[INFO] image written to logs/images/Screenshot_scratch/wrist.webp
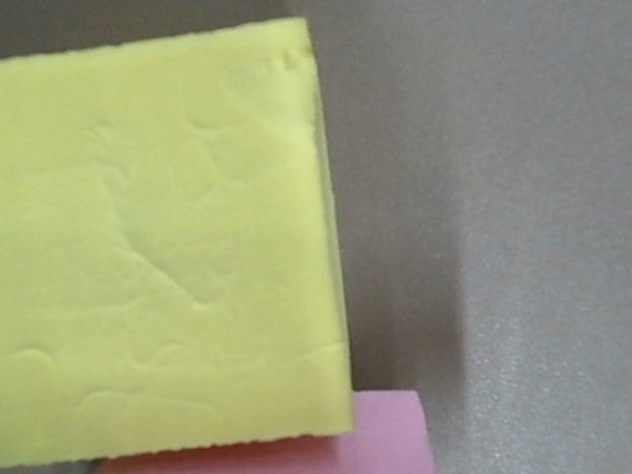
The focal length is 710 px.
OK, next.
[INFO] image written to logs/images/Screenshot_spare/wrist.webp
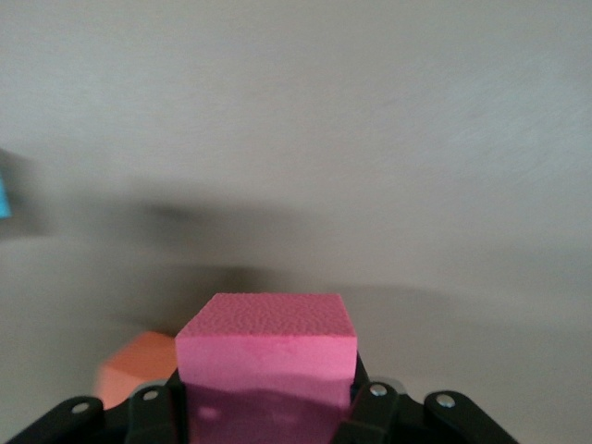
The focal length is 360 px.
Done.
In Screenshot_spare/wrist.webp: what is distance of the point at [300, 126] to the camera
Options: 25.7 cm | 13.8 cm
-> 25.7 cm
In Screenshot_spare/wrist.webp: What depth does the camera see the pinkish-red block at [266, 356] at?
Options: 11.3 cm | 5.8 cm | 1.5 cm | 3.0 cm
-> 11.3 cm
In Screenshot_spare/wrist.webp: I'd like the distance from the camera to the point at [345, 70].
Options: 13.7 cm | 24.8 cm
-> 24.8 cm
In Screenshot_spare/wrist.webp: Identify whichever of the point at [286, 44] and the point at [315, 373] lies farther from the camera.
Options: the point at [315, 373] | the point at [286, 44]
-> the point at [286, 44]
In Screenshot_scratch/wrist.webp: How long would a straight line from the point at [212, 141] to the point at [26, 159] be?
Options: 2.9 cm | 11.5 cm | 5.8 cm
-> 2.9 cm
